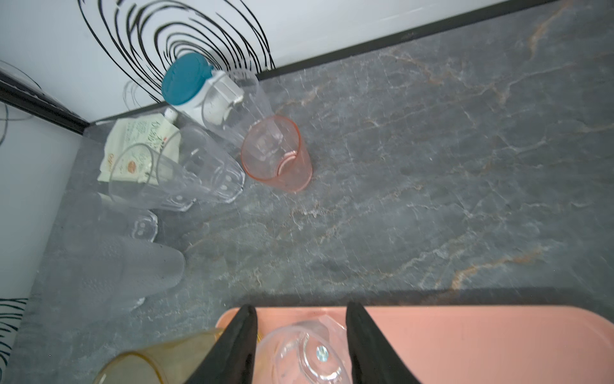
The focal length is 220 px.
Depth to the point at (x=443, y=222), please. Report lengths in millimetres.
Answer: It's about 230 millimetres away.
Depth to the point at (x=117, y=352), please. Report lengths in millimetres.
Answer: It's about 333 millimetres away.
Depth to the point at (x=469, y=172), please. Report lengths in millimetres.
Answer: It's about 234 millimetres away.
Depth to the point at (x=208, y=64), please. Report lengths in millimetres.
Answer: It's about 324 millimetres away.
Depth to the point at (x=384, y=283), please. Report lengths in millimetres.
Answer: It's about 234 millimetres away.
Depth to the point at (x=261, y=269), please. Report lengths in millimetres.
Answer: It's about 287 millimetres away.
